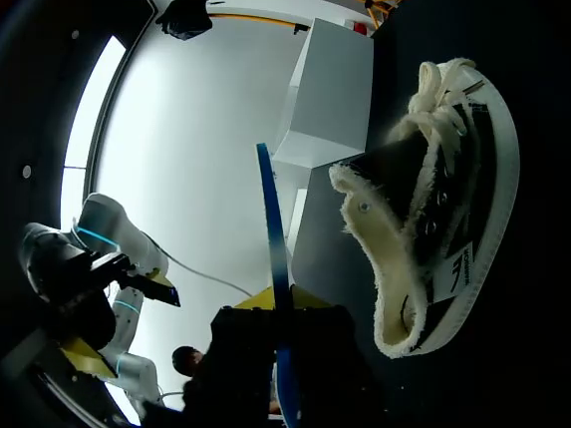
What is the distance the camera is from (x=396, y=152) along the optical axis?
107mm

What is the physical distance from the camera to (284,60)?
1.391m

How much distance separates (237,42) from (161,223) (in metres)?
1.666

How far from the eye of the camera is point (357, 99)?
1.088 feet

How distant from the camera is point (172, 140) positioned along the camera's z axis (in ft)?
4.577

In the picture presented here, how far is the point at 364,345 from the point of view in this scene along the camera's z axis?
230 millimetres

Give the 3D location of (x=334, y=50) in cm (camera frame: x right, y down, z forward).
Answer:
(9.5, -31.8, 30.9)

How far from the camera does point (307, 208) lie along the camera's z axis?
0.675 meters

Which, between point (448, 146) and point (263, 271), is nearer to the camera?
point (448, 146)

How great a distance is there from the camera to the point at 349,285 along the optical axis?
0.320 meters

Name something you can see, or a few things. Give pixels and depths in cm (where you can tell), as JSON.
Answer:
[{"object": "black shoe", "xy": [442, 224], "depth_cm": 8.7}, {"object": "thin blue strip", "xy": [270, 233]}]

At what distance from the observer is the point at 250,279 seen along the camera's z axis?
5.212 feet

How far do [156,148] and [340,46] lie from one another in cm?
157.2

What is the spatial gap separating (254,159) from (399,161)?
4.819 feet

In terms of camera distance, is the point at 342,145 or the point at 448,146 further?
the point at 342,145

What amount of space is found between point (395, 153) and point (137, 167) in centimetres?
183.9

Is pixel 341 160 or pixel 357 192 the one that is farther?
pixel 341 160

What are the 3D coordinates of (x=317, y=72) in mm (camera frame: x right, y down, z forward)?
(58, -254, 313)
